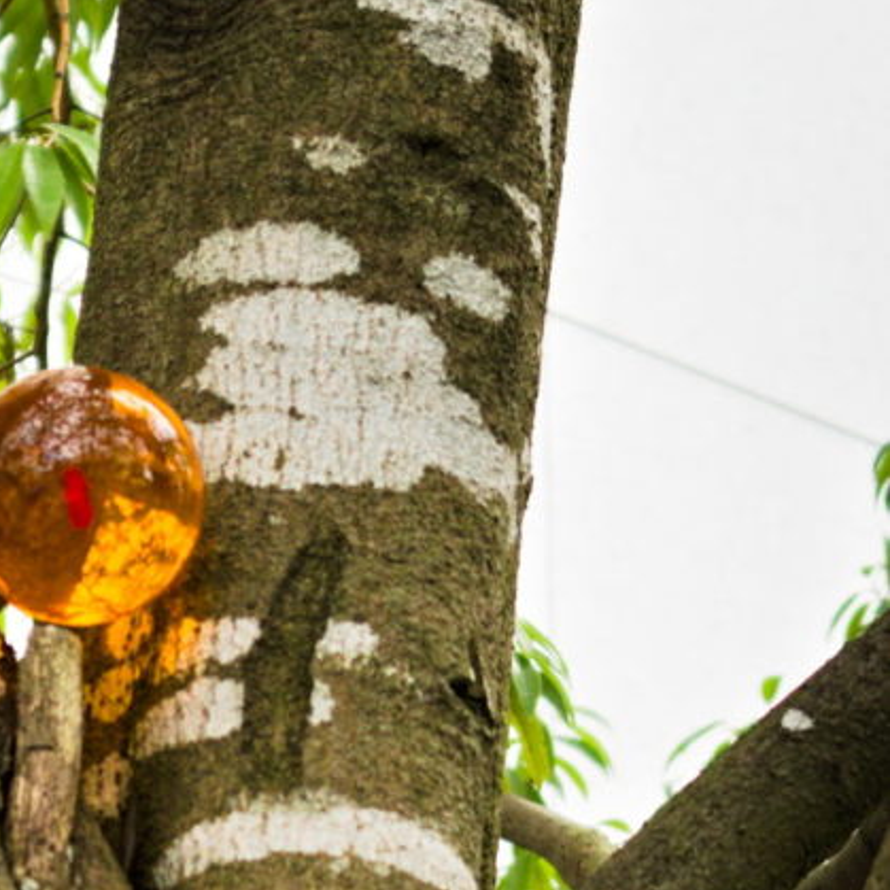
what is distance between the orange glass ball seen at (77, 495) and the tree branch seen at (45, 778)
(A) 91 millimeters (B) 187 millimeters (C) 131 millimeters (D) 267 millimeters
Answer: A
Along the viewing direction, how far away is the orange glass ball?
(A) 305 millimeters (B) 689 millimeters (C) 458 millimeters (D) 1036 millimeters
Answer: D
